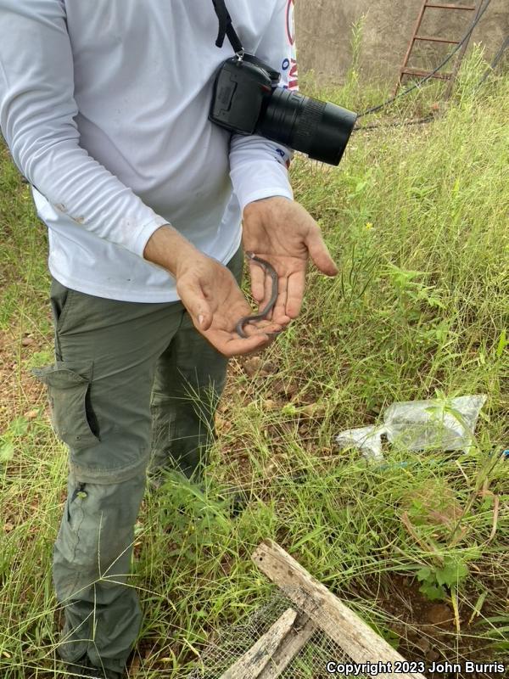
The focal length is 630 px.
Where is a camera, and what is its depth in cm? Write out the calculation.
Pixel: (278, 111)
Edge pixels: (215, 81), (346, 143)
Size in pixels = √((346 - 215)² + (143 - 81)²) = 145 px
Real size ≈ 25.7 cm
Distance from the camera = focal length · real size / size in pixels = 630 · 25.7 / 145 = 111.7 cm
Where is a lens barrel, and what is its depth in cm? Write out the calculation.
Pixel: (307, 125)
Edge pixels: (264, 109), (348, 139)
Size in pixels = √((348 - 264)² + (139 - 109)²) = 89 px
Real size ≈ 16.1 cm
Distance from the camera = focal length · real size / size in pixels = 630 · 16.1 / 89 = 114.0 cm
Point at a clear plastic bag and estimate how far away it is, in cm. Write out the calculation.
Pixel: (419, 426)
Edge pixels: (338, 443), (478, 414)
Size in pixels = √((478 - 338)² + (443 - 414)²) = 143 px
Real size ≈ 33.4 cm
Distance from the camera = focal length · real size / size in pixels = 630 · 33.4 / 143 = 147.1 cm
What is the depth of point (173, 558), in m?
1.367
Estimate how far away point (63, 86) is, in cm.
90.2
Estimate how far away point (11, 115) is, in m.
0.908
